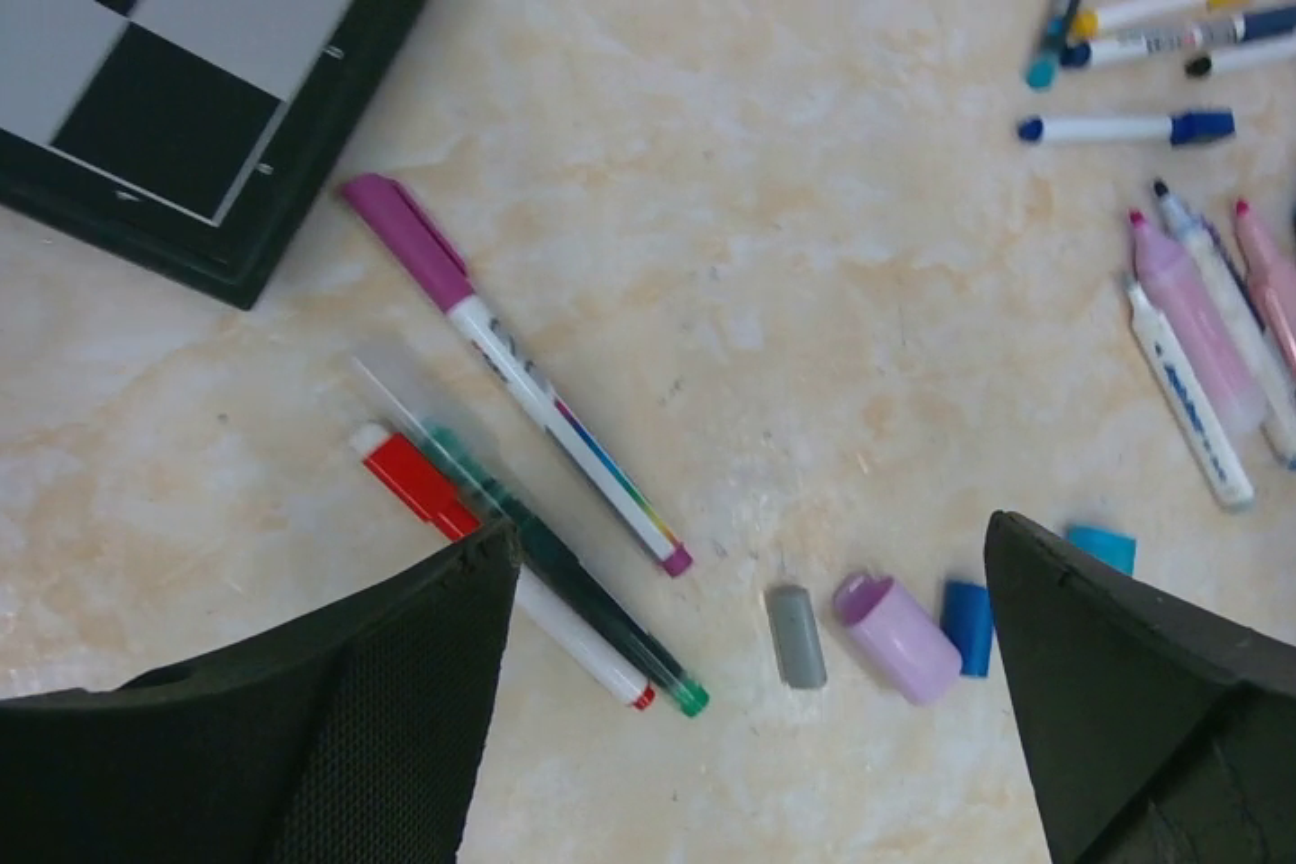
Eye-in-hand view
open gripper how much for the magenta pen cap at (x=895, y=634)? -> 0.9 inches
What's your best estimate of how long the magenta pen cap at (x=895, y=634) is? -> 1.9 inches
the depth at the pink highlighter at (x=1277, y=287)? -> 12.9 inches
